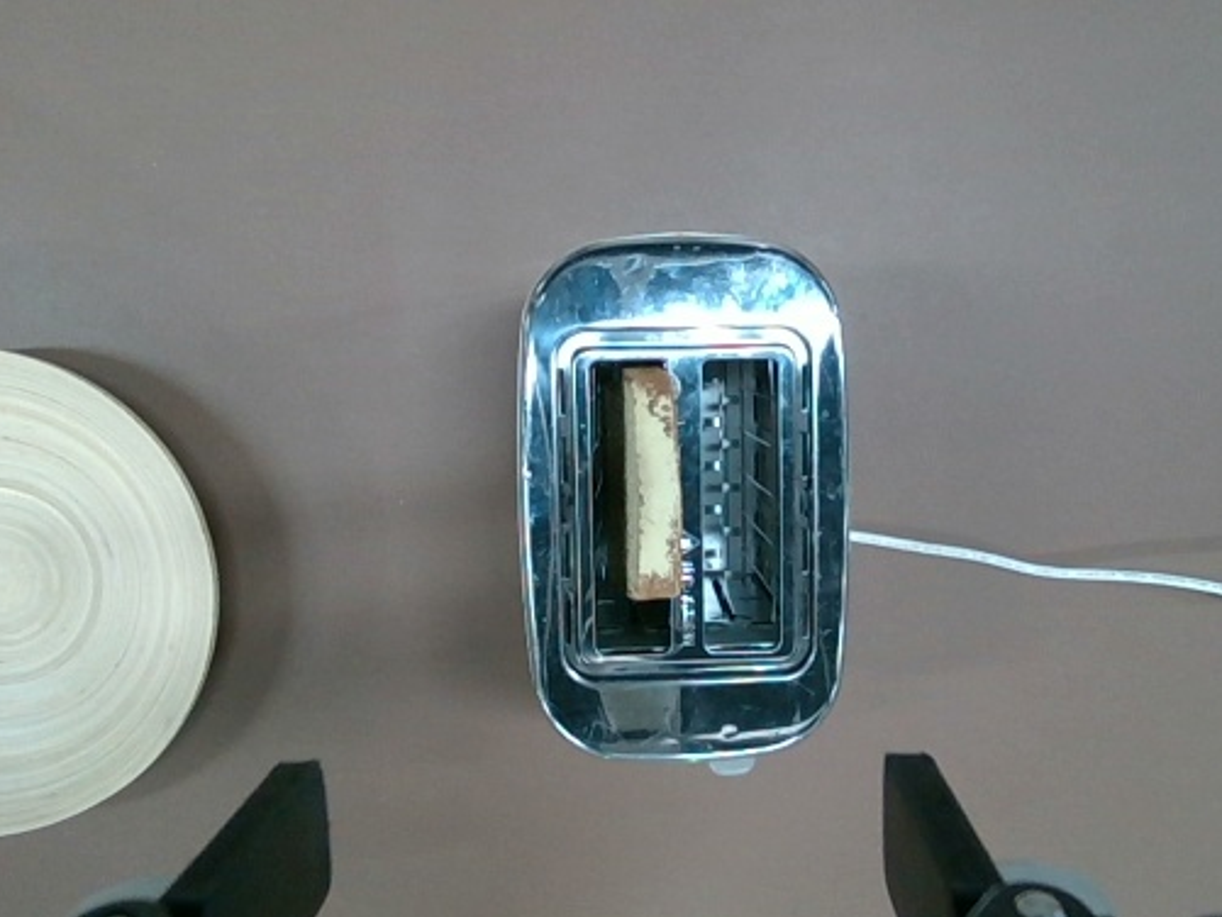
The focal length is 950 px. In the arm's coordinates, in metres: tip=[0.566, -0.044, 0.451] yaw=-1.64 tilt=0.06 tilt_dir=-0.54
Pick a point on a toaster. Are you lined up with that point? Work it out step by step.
Toaster: at (681, 706)
Going straight down, the gripper lands at: (625, 515)
Offset right in the picture: about 0.025 m
Offset up in the picture: about -0.090 m
Picture right, in the arm's axes = (cos(yaw), sin(yaw)) = (cos(-1.64), sin(-1.64)) = (-0.069, -0.998)
Picture up, in the arm's axes = (-sin(yaw), cos(yaw)) = (0.998, -0.069)
Move = offset right * picture right + offset up * picture up = 0.025 * (-0.069, -0.998) + (-0.090) * (0.998, -0.069) = (-0.092, -0.019) m
Goal = tip + move = (0.566, -0.044) + (-0.092, -0.019) = (0.474, -0.063) m
Distance to move = sqrt((-0.092)^2 + (-0.019)^2) = 0.094 m
Lined up (within 0.02 m)? 0.094 >= 0.02, so no
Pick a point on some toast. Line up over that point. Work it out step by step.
Toast: at (654, 479)
Going straight down, the gripper lands at: (625, 515)
Offset right in the picture: about 0.015 m
Offset up in the picture: about 0.018 m
Picture right, in the arm's axes = (cos(yaw), sin(yaw)) = (cos(-1.64), sin(-1.64)) = (-0.069, -0.998)
Picture up, in the arm's axes = (-sin(yaw), cos(yaw)) = (0.998, -0.069)
Move = offset right * picture right + offset up * picture up = 0.015 * (-0.069, -0.998) + 0.018 * (0.998, -0.069) = (0.017, -0.016) m
Goal = tip + move = (0.566, -0.044) + (0.017, -0.016) = (0.583, -0.060) m
Distance to move = sqrt(0.017^2 + (-0.016)^2) = 0.023 m
Lined up to begin with (within 0.02 m)? 0.023 >= 0.02, so no
